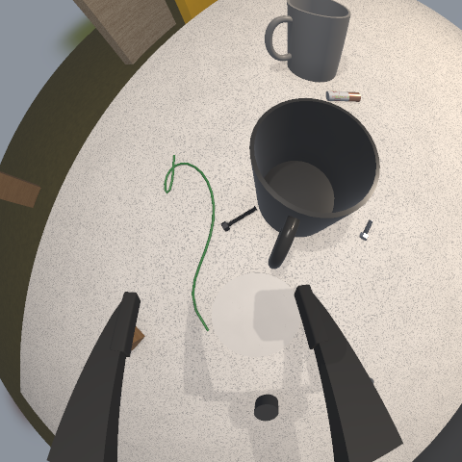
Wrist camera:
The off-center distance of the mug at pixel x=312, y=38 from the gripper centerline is 12.0cm right.
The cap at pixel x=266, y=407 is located 17.8cm from the end effector's fingertips.
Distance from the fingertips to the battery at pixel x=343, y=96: 28.8cm.
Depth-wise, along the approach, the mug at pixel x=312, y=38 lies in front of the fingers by 19.8cm.
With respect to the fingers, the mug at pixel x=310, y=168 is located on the right.
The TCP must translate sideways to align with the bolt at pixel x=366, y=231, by 16.3cm right.
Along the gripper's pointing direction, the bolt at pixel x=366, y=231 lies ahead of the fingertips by 7.7cm.
